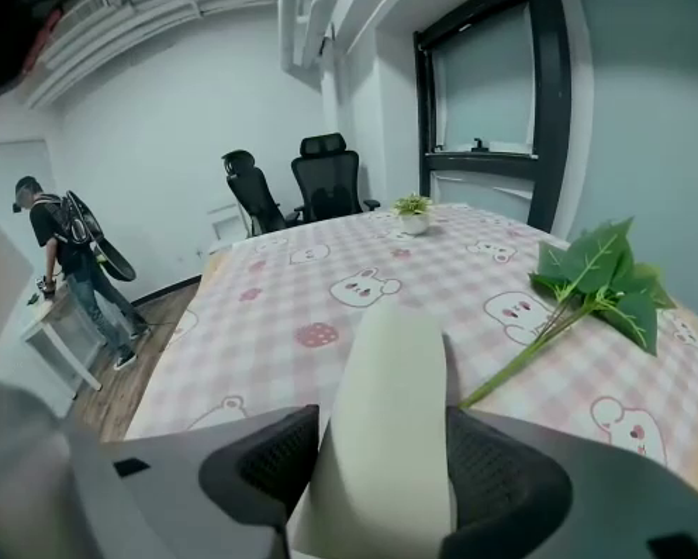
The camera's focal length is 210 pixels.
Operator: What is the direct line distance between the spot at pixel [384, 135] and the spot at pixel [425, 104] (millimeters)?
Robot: ~327 mm.
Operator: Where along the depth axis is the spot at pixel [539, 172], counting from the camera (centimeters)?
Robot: ~53.8 cm.
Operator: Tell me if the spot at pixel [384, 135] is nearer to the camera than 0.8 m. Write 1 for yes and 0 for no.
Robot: 0
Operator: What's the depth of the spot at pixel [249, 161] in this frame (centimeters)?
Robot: ~133.8 cm.
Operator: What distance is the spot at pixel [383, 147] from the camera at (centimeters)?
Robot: ~120.4 cm.
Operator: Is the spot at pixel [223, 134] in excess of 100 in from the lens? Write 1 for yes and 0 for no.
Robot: 0
